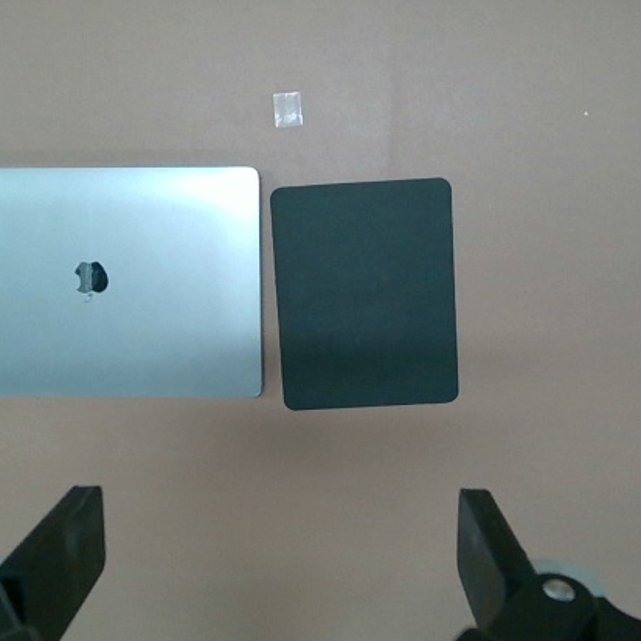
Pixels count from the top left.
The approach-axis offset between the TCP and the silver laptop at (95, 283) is 38.8 cm.
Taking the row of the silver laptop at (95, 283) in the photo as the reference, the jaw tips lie below it.
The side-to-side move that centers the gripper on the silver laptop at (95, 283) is 19.6 cm left.
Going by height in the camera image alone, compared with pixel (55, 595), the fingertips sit higher.
